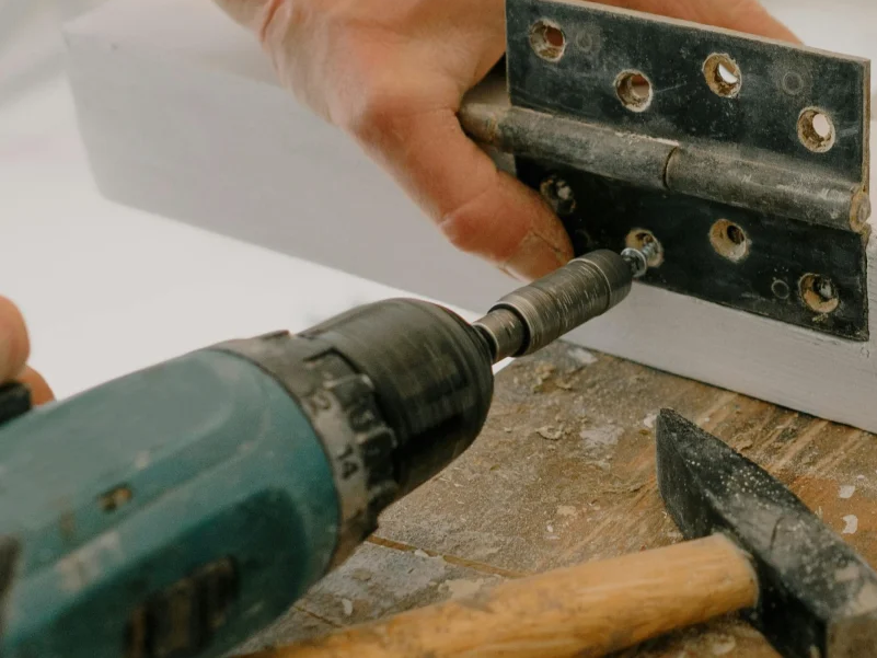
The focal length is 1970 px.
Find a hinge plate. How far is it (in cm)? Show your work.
Position in the image: (693, 152)
Opposite edges: (508, 48), (865, 250)
Size in the image = √((865 - 508)² + (250 - 48)²) = 410 px
True size ≈ 10.8 cm
Distance from the camera = focal length · true size / size in the image = 1970 · 10.8 / 410 = 51.9 cm
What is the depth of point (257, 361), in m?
0.438
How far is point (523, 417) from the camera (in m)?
0.553
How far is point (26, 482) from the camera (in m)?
0.411
